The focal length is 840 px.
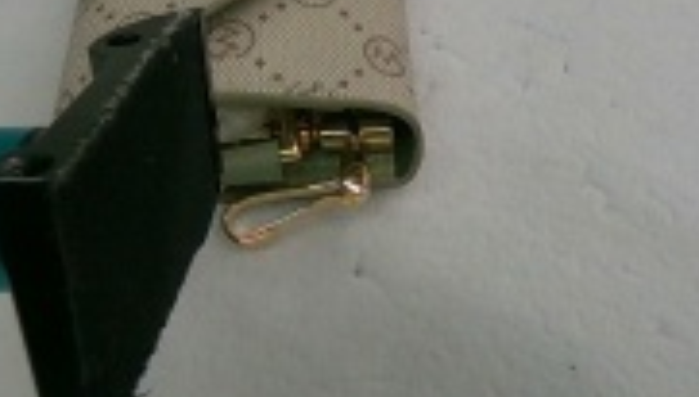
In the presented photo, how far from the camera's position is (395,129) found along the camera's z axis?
0.500 ft

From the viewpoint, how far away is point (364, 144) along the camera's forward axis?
0.494ft

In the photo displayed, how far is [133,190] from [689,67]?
132 mm

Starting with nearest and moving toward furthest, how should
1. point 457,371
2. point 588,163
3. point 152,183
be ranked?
1. point 152,183
2. point 457,371
3. point 588,163

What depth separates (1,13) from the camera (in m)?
0.177

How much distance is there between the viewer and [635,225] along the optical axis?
154 millimetres

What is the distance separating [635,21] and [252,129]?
9.3 centimetres

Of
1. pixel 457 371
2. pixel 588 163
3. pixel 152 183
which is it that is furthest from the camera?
pixel 588 163

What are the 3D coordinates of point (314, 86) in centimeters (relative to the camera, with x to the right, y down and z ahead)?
(-0.5, -1.9, 14.1)

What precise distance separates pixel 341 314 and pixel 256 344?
0.048ft

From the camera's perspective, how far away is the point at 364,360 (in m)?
0.141

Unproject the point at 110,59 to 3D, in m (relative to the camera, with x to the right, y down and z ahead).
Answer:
(-0.026, -0.015, 0.094)

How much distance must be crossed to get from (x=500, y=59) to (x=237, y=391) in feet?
0.282

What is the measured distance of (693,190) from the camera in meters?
0.158

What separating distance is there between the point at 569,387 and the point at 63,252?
0.298 ft

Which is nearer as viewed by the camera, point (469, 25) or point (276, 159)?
point (276, 159)

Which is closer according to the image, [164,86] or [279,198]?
[164,86]

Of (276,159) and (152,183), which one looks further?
(276,159)

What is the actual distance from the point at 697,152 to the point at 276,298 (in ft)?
0.286

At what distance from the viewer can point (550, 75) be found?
0.173 meters

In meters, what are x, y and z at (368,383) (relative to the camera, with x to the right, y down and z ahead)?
(0.004, 0.029, 0.139)

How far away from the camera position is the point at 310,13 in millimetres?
147

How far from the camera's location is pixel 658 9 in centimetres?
18.4
